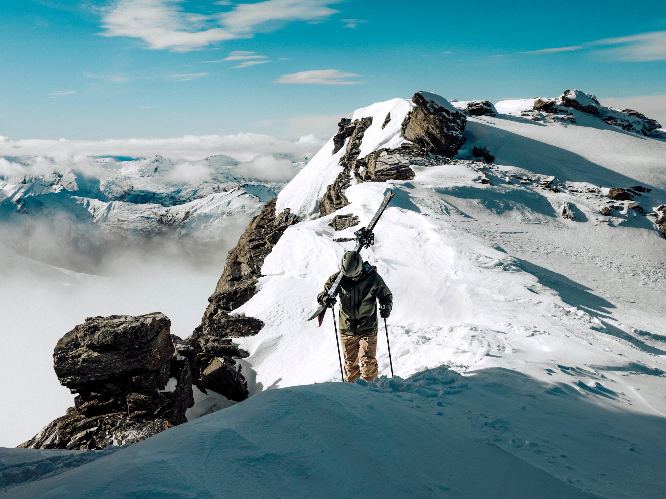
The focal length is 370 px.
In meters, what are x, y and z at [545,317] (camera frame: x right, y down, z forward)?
(5.40, 1.72, 9.41)

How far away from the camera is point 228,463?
9.95 feet

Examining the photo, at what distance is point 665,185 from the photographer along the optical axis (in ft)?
76.4

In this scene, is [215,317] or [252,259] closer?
[215,317]

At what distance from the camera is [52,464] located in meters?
4.19

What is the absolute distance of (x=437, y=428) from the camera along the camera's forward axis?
3.91 metres

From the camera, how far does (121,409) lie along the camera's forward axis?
11.5 meters

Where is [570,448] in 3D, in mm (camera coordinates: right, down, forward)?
(2445, 2055, 3821)

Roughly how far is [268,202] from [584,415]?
28.4m

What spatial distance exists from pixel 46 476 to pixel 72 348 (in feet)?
29.8

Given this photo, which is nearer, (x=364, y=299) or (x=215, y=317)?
(x=364, y=299)

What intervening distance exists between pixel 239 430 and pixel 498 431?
2.78m

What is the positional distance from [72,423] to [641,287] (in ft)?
65.1

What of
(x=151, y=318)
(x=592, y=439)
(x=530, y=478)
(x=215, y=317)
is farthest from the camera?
(x=215, y=317)

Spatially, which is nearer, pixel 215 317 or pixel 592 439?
pixel 592 439

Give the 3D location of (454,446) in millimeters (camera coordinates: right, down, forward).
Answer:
(1185, 1927, 3623)

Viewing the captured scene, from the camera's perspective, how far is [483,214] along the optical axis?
19.4 m

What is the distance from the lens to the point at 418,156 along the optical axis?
83.0 ft

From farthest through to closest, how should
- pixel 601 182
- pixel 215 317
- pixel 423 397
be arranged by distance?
pixel 601 182 → pixel 215 317 → pixel 423 397

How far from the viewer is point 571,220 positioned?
19378mm

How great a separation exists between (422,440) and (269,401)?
1.72 meters

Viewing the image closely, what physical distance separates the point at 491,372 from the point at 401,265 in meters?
8.85

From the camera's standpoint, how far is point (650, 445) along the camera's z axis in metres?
4.01
